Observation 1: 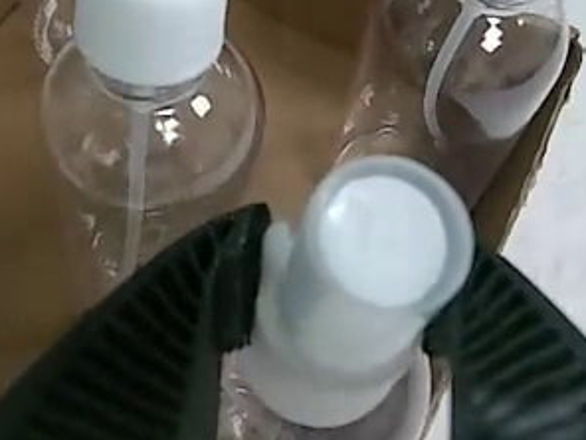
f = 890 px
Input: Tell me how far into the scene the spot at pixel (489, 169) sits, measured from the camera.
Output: Depth: 8.6 inches.
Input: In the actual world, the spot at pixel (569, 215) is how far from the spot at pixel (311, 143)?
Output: Just about 3.2 inches.
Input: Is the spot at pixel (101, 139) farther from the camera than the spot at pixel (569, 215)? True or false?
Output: false
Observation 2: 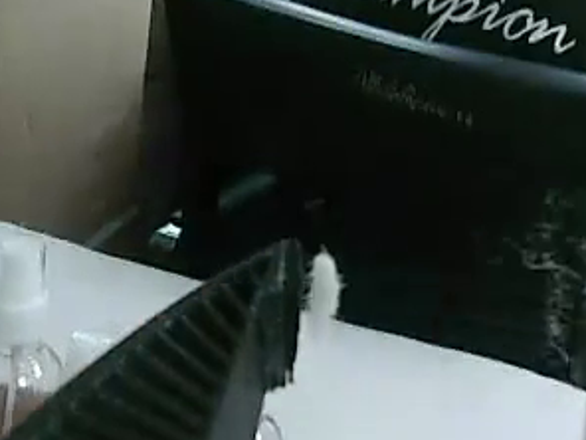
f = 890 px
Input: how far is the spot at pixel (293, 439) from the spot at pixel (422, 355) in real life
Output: It's about 4.6 inches.
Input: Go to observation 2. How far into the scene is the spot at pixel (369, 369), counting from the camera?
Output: 21.4 inches, roughly.
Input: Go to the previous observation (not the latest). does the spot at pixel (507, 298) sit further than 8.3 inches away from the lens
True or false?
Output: false
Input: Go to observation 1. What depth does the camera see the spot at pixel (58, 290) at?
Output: It's about 9.5 inches away.
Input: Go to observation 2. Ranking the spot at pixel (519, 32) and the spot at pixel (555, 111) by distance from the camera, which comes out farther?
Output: The spot at pixel (519, 32), by depth.
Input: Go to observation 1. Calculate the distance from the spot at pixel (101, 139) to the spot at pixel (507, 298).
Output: The distance is about 3.3 inches.
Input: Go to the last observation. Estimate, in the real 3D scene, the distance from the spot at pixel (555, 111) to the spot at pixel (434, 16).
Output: Looks like 6.6 inches.
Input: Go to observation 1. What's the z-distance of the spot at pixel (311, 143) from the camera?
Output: Looks like 10.4 inches.
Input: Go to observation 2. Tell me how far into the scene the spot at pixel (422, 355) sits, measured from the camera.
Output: Looks like 22.2 inches.
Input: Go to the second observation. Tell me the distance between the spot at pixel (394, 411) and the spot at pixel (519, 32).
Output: It comes to 14.1 inches.
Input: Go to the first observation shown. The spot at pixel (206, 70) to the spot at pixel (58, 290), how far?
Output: roughly 4.2 inches
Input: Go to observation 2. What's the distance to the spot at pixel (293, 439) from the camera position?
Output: The camera is 19.1 inches from the spot at pixel (293, 439).
